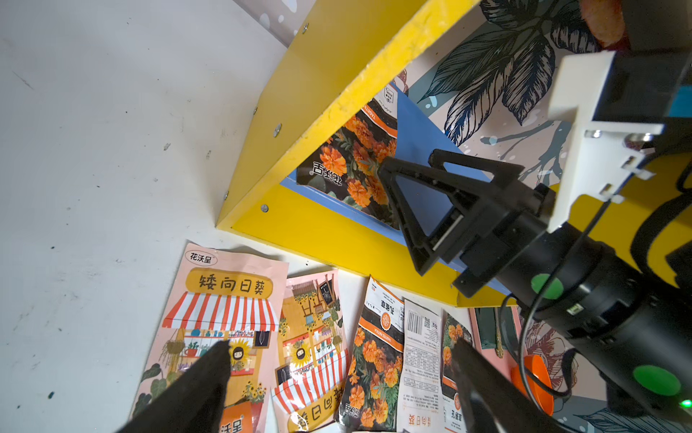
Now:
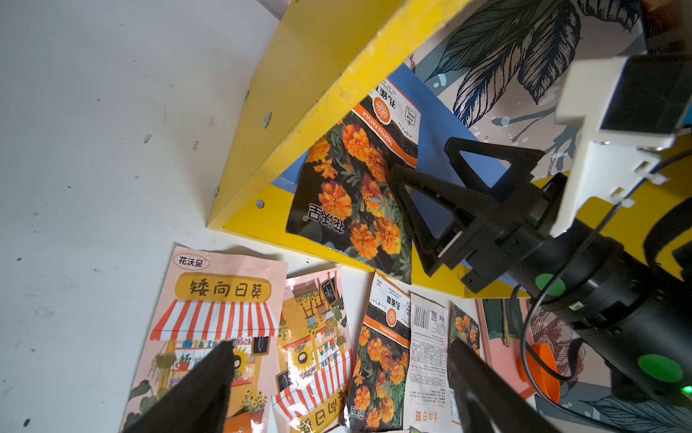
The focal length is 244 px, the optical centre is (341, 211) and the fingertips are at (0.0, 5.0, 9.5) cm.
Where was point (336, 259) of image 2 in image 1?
[333, 263]
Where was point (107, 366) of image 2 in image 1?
[123, 349]
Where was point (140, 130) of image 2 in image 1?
[158, 140]
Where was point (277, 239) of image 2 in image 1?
[279, 240]
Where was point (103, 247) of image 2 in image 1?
[124, 241]
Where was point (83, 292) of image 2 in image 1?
[105, 280]
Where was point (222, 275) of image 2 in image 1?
[228, 271]
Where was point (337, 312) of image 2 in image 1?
[334, 313]
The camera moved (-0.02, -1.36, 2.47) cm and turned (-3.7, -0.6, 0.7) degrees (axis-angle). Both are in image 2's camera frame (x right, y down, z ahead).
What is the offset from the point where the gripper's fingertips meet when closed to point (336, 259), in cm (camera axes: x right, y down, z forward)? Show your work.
Match in image 1: (333, 263)
Lens distortion: small, but non-square pixels can throw off triangulation
Depth ≈ 32.0 cm
Right of the camera ≈ -0.6 cm
Down from the camera ≈ 5.9 cm
From the fingertips = (right, down, depth) − fingertips = (-0.6, 5.9, 32.0) − (0.0, 5.0, 9.5) = (-0.6, 0.9, 22.5) cm
Is that point where the fingertips would close? no
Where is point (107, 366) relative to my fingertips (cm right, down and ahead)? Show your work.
Match in image 1: (123, 349)
Lens distortion: small
Without the rotation = (123, 349) rotated by (3.7, 0.6, -0.7) degrees = (136, 330)
Parallax in y = 330 − 366 = -36 px
Pixels from centre = 330 − 211 = 119 px
Depth = (focal length × move down − pixels from centre × move ahead) ÷ parallax = (244 × (-1.36) − 119 × 2.47) ÷ (-36) = (-331.84 − 293.93) ÷ (-36) = -625.77 ÷ (-36) = 17.4 cm
Right of the camera ≈ -16.8 cm
Down from the camera ≈ 10.4 cm
From the fingertips = (right, down, depth) − fingertips = (-16.8, 10.4, 17.4) − (0.0, 5.0, 9.5) = (-16.8, 5.4, 7.9) cm
Is that point where the fingertips would close? no
